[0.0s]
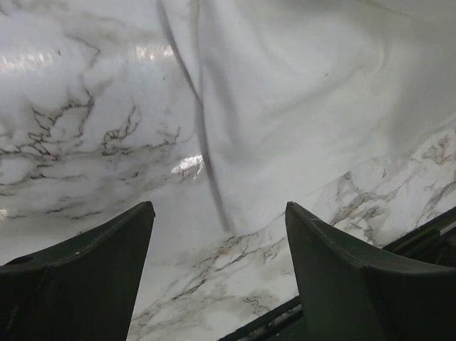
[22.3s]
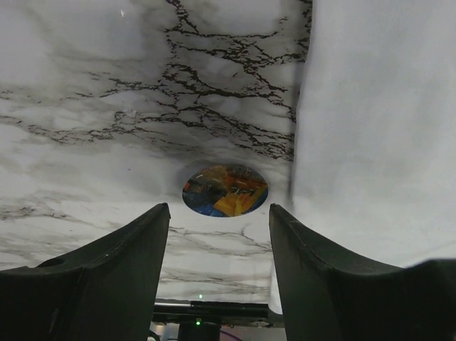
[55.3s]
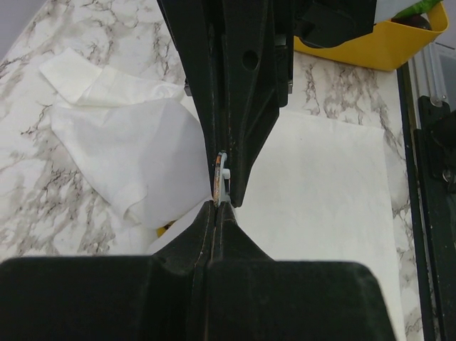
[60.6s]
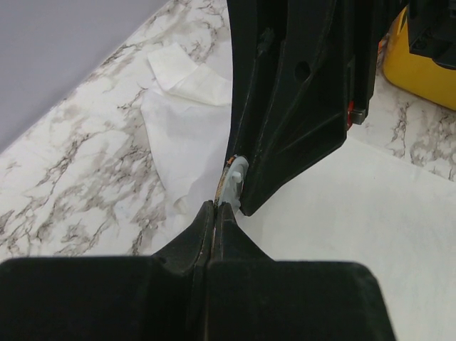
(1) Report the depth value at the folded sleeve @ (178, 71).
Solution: The folded sleeve @ (178, 71) appears at a camera distance of 480 mm.
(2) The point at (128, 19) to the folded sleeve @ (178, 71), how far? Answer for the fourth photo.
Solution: Taking depth into account, the point at (128, 19) and the folded sleeve @ (178, 71) are 131 mm apart.
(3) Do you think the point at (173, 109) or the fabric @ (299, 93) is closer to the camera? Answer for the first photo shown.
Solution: Between the point at (173, 109) and the fabric @ (299, 93), the lens is nearest to the point at (173, 109).
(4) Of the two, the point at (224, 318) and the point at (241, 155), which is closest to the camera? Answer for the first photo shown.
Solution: The point at (224, 318) and the point at (241, 155) differ in depth, and the closer of them is the point at (241, 155).
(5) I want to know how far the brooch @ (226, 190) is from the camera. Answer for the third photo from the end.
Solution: From where the picture was taken, the brooch @ (226, 190) is about 140 mm away.
